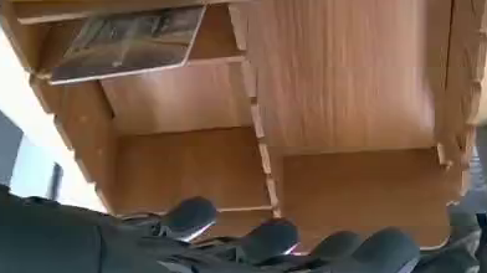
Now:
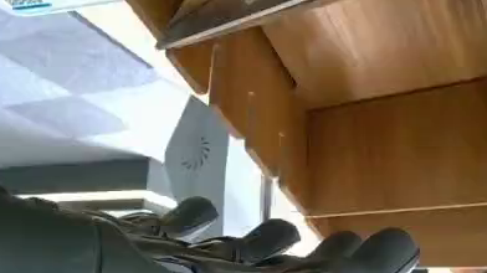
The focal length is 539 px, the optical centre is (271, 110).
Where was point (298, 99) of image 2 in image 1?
[114, 127]
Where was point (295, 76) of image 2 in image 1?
[115, 110]
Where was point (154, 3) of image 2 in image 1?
[28, 46]
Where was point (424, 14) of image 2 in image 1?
[212, 80]
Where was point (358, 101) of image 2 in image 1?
[158, 133]
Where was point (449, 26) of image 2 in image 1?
[227, 90]
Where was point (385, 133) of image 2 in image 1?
[177, 158]
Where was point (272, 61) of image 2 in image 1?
[99, 96]
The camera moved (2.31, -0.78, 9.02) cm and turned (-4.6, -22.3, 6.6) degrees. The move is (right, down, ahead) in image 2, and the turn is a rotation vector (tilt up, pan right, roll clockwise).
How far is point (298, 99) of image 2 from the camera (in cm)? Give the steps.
In image 1: (114, 127)
Lens distortion: small
Without the rotation = (114, 127) rotated by (4.6, 22.3, -6.6) degrees = (328, 89)
Parallax in x = 328 - 298 = 30 px
Pixels from centre = 328 - 271 = 57 px
Depth = (focal length · move right - pixels from centre · move ahead) / parallax = (539 · 2.31 - 57 · 9.02) / 30 = (1245.09 - 514.14) / 30 = 730.95 / 30 = 24.4 cm
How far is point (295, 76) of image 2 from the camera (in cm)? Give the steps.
In image 1: (115, 110)
Lens distortion: small
Without the rotation = (115, 110) rotated by (4.6, 22.3, -6.6) degrees = (327, 72)
Parallax in x = 327 - 295 = 32 px
Pixels from centre = 327 - 271 = 56 px
Depth = (focal length · move right - pixels from centre · move ahead) / parallax = (539 · 2.31 - 56 · 9.02) / 32 = (1245.09 - 505.12) / 32 = 739.97 / 32 = 23.1 cm
